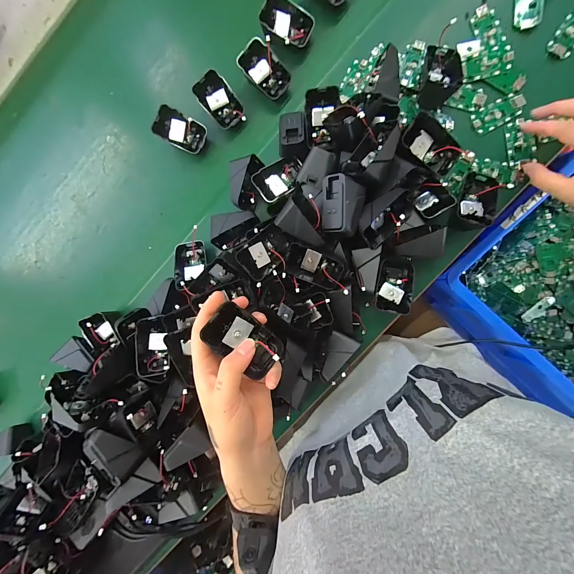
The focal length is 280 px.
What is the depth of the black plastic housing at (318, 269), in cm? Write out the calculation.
Edges: (286, 256), (350, 281)
True size ≈ 8.5 cm
Size in pixels = sqrt((350 - 286)^2 + (281 - 256)^2) = 69 px
Distance = focal length * true size / size in pixels = 280 * 8.5 / 69 = 34.5 cm
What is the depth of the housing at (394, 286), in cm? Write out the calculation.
Edges: (397, 257), (392, 311)
True size ≈ 7.1 cm
Size in pixels = sqrt((397 - 392)^2 + (311 - 257)^2) = 54 px
Distance = focal length * true size / size in pixels = 280 * 7.1 / 54 = 36.8 cm
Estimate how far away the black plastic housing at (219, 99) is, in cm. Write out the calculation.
Edges: (202, 76), (236, 127)
True size ≈ 8.4 cm
Size in pixels = sqrt((236 - 202)^2 + (127 - 76)^2) = 61 px
Distance = focal length * true size / size in pixels = 280 * 8.4 / 61 = 38.6 cm
